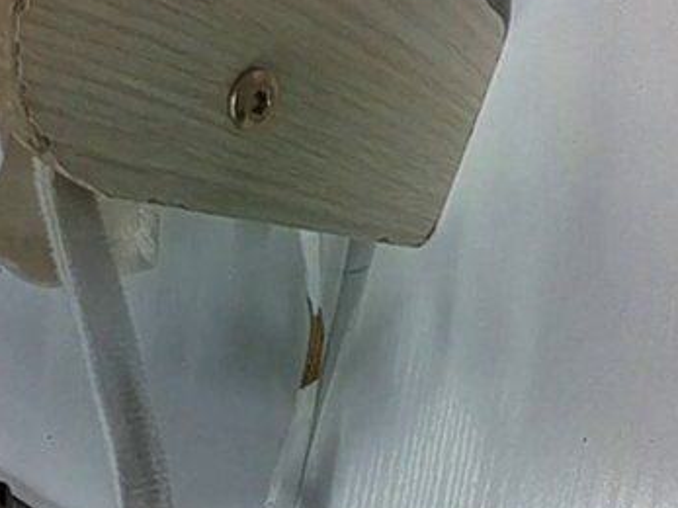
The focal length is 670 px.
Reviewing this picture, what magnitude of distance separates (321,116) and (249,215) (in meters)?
0.03

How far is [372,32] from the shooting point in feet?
0.47

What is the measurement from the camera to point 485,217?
7.79 inches

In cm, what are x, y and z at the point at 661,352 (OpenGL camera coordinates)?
(8.8, -2.7, -16.8)

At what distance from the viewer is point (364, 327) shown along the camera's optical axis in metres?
0.22

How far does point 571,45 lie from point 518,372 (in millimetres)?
98

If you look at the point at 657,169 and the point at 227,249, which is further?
the point at 227,249

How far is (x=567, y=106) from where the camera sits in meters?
0.19

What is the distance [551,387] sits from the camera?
184 mm

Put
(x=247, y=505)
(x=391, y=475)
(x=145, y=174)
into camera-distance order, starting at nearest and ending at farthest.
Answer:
(x=145, y=174) < (x=391, y=475) < (x=247, y=505)

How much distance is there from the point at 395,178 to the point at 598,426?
0.09m

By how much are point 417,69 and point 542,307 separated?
7.7 centimetres

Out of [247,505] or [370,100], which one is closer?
[370,100]

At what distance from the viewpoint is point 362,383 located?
0.22 metres

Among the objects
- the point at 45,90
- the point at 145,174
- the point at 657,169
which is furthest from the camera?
the point at 657,169

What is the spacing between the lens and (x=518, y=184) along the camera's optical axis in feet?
0.63

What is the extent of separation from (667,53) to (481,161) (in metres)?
0.07

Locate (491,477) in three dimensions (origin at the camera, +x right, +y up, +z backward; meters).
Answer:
(0.046, -0.067, -0.191)

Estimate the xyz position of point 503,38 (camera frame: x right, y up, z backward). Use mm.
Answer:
(50, 66, -195)

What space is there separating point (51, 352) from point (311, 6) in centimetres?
24.7

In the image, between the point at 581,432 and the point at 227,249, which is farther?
the point at 227,249

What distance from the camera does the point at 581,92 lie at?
0.18 meters

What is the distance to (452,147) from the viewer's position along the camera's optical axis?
0.19 m
